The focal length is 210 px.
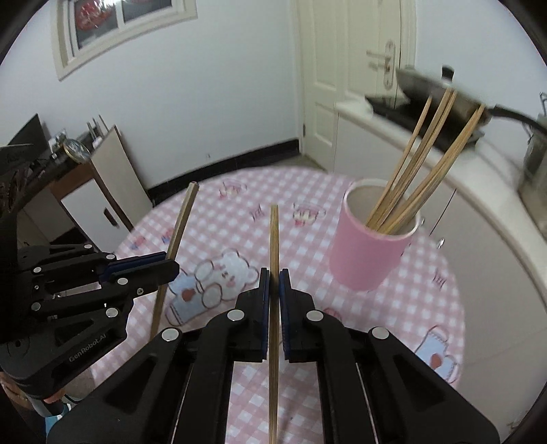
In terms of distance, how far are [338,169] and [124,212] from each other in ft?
3.500

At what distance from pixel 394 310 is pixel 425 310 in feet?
0.154

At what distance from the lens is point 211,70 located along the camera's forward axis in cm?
110.8

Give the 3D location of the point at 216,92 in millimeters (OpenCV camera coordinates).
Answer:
(-390, -910, 1238)

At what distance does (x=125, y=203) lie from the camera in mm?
983

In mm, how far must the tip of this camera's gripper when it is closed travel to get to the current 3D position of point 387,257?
117

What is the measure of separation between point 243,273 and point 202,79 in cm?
141.6

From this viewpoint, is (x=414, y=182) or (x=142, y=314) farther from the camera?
(x=414, y=182)

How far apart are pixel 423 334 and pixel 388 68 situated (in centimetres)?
102.8

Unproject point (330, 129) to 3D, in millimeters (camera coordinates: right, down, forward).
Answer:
(400, -647, 1327)

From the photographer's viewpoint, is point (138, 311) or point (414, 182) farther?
point (414, 182)

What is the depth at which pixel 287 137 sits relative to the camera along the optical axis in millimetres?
1723

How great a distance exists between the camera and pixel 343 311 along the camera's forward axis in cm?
22.1

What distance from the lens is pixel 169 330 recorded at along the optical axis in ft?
0.216

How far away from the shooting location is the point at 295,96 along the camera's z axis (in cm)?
145.9

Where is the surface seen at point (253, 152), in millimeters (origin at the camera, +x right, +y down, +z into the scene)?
(-155, -589, 1686)

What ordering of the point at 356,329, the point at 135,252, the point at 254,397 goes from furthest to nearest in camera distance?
1. the point at 135,252
2. the point at 356,329
3. the point at 254,397

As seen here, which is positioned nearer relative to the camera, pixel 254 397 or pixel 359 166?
pixel 254 397

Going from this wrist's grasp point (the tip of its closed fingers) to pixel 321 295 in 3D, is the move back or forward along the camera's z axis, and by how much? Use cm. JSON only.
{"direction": "forward", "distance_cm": 10.9}

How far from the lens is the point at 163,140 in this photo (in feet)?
4.298

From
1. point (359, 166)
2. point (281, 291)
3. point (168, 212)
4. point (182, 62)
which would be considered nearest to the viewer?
point (281, 291)

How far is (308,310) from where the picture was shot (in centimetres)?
8.6

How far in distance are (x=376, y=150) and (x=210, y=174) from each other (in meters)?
1.444

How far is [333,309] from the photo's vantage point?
0.224m

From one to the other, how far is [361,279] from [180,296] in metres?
0.225

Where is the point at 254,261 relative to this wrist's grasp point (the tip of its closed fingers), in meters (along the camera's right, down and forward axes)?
(-0.025, 0.015, 0.150)

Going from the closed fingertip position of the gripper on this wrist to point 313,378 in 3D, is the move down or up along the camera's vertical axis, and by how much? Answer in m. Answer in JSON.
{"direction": "down", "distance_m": 0.124}
